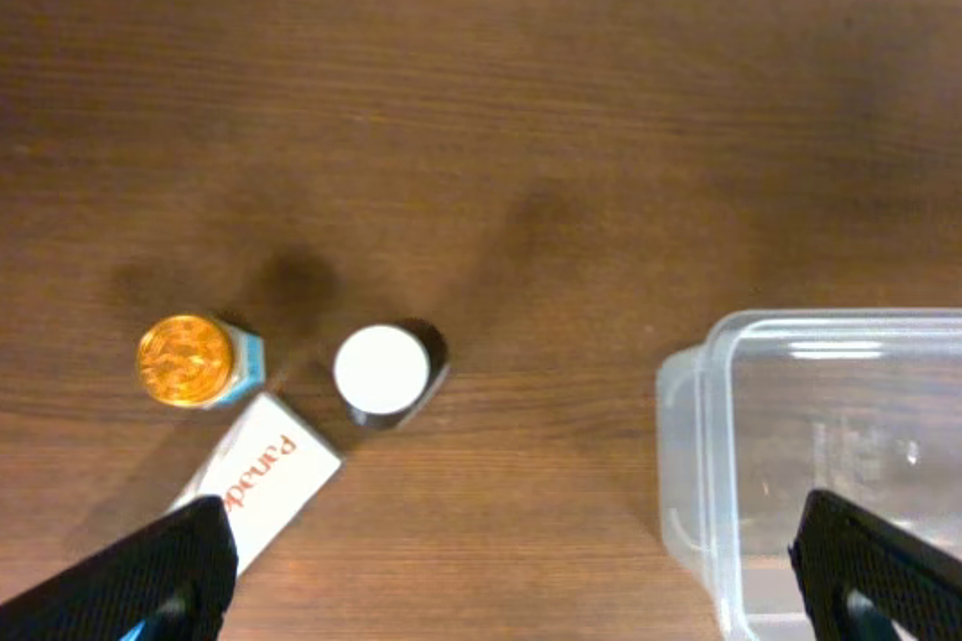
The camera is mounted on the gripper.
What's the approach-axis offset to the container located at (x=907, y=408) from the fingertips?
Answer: Around 207 mm forward.
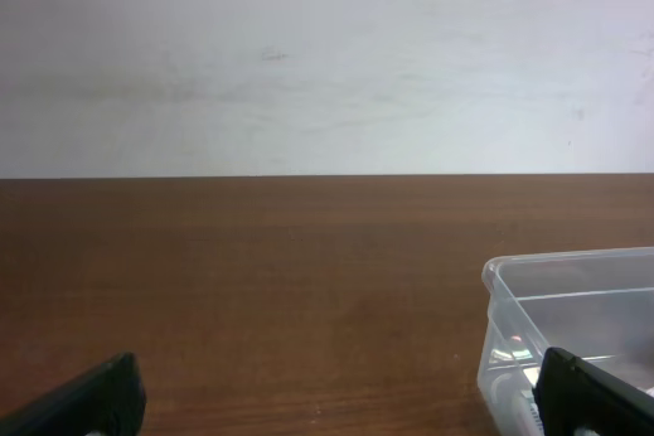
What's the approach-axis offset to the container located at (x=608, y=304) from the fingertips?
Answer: Around 167 mm forward.
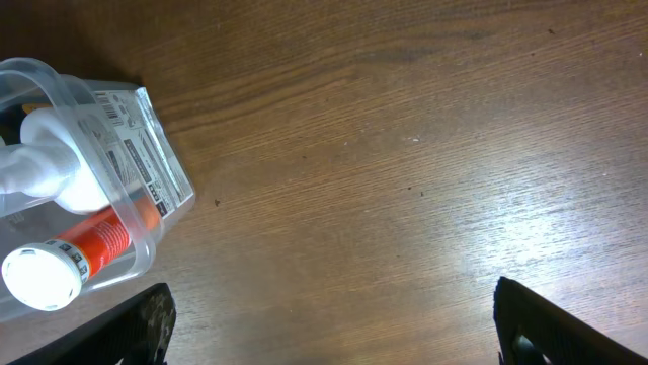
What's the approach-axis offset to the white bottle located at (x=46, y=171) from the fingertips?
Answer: Around 78 mm forward.
